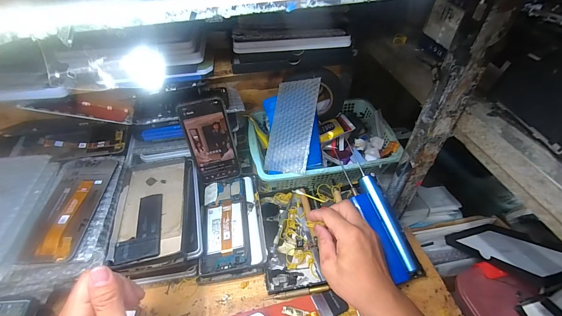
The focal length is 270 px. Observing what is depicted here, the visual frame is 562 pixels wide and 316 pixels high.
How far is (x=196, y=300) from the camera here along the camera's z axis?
14.98 inches

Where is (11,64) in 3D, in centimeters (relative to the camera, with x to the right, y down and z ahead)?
(-32.8, -11.4, 32.3)

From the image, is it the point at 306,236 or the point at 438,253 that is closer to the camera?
the point at 306,236

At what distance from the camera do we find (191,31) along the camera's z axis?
1.179ft

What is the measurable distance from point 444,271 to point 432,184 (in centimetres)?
18.4

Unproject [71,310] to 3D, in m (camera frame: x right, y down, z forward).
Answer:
(-0.185, 0.134, 0.235)

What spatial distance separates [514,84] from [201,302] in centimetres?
47.3

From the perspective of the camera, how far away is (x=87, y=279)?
9.75 inches

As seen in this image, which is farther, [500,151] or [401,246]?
[401,246]

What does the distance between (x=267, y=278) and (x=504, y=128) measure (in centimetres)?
34.8

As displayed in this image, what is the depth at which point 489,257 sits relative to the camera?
42.5 centimetres

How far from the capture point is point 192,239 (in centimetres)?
38.6

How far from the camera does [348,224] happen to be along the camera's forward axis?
1.056 ft

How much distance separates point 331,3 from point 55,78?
0.385 metres

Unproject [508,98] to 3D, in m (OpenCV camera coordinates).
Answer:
(0.250, -0.065, 0.291)

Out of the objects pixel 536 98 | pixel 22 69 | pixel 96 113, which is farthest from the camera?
pixel 96 113

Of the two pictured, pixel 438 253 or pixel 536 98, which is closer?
pixel 536 98

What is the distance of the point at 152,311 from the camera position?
0.372 meters

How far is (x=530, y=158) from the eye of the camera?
0.249 metres

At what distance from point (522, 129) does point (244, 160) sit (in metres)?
0.433

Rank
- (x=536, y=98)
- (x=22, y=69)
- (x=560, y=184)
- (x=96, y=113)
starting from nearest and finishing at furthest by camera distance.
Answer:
1. (x=560, y=184)
2. (x=536, y=98)
3. (x=22, y=69)
4. (x=96, y=113)

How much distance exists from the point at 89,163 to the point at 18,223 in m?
0.110

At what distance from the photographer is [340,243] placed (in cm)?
31.6
